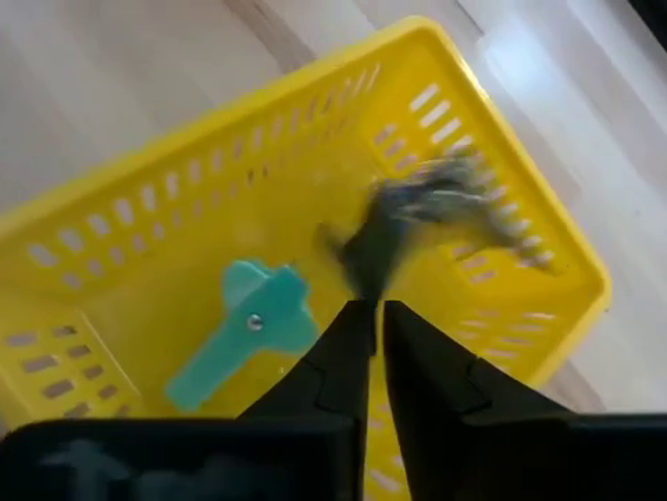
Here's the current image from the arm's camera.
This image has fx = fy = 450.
the yellow slotted plastic basket at [39, 256] camera distance: 11 centimeters
camera depth of the spot at pixel [153, 404]: 14 centimeters
measured depth of the spot at pixel [181, 32]: 18 centimeters
the spot at pixel [157, 88] z-depth: 17 centimeters
farther of the spot at pixel [651, 181] and the spot at pixel [199, 228]: the spot at pixel [651, 181]
the spot at pixel [63, 277] distance to camera: 13 centimeters
the spot at pixel [47, 210] range from camera: 10 centimeters
the yellow slotted plastic basket at [39, 256] to the spot at pixel [181, 32] dist: 11 centimeters
